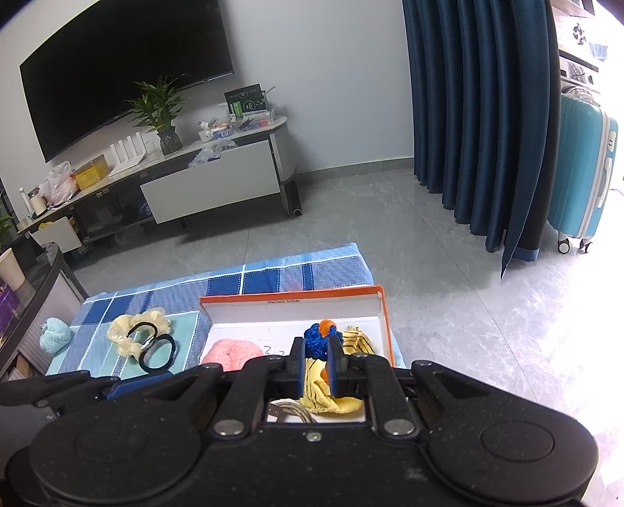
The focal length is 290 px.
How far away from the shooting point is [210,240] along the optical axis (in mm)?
1342

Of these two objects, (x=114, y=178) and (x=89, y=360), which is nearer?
(x=89, y=360)

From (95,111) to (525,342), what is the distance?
217.3 centimetres

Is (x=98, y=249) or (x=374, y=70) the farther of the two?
(x=98, y=249)

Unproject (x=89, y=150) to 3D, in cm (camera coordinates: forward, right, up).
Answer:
(126.8, -137.7, 75.2)

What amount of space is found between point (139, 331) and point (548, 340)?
38.52 inches

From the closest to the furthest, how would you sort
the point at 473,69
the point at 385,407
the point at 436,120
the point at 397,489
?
the point at 397,489 → the point at 385,407 → the point at 473,69 → the point at 436,120

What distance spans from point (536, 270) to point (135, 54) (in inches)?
80.41

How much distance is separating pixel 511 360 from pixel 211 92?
1.678 meters

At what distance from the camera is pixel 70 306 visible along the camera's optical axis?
654 mm

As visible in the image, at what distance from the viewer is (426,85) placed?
1077mm

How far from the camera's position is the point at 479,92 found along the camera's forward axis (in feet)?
2.425

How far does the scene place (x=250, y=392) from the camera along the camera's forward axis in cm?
7.1

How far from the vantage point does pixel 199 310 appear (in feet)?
1.335

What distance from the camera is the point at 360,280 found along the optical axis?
39.8 cm

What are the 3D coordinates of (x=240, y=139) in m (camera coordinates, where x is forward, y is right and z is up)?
(1.095, -0.305, 0.559)

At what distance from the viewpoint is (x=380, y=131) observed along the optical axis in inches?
57.91

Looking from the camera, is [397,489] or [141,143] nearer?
[397,489]

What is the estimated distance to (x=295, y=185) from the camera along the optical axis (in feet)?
5.209

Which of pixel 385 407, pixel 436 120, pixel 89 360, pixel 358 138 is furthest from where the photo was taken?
pixel 358 138

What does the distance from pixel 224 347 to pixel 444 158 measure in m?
1.311

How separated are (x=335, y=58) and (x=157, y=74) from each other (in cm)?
91.1

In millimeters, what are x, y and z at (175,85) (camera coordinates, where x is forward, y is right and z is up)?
(1088, -680, 919)
